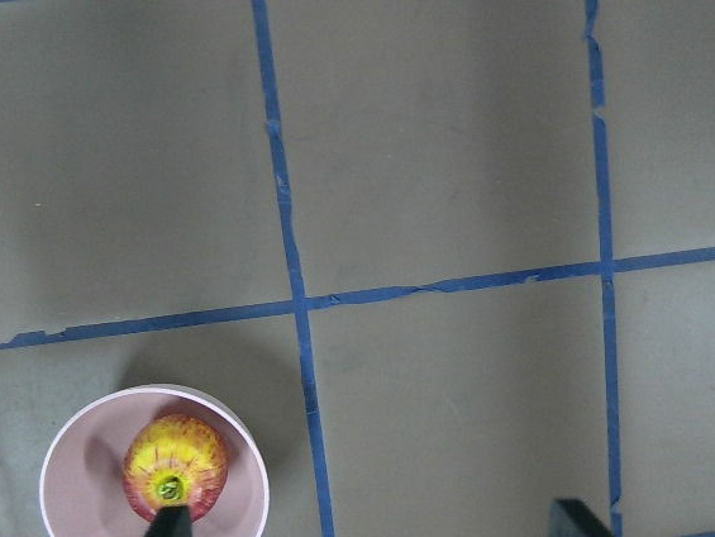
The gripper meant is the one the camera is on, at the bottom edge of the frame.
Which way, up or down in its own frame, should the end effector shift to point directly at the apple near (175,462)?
Down.

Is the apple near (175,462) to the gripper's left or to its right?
Left.

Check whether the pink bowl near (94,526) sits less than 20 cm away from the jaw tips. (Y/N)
N.

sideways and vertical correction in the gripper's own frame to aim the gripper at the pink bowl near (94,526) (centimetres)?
17.7 cm to the left, then 12.4 cm down.

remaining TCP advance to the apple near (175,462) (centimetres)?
22.0 cm.

